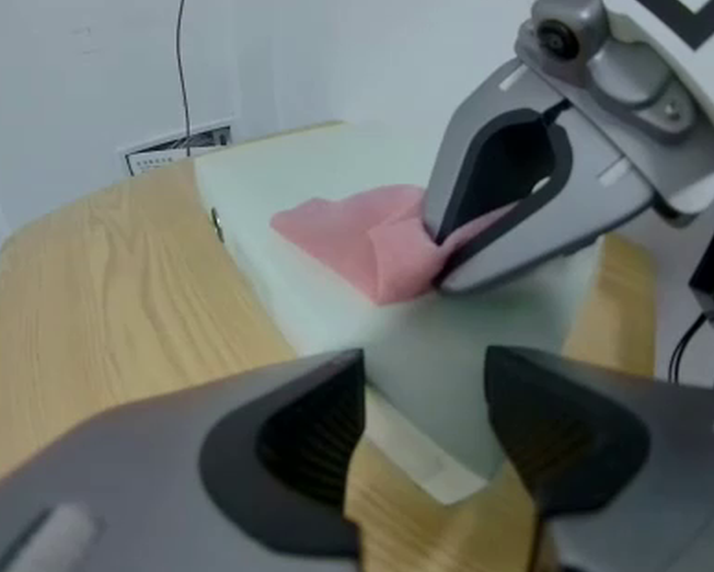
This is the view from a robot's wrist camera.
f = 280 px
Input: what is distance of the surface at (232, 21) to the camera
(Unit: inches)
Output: About 18.6 in.
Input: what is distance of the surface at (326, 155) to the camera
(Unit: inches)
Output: About 10.0 in.
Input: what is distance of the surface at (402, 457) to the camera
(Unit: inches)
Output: About 5.2 in.
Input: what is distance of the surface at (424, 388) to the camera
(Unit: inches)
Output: About 4.5 in.
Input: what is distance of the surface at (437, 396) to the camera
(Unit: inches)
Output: About 4.4 in.
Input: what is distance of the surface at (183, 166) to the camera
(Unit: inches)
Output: About 14.6 in.
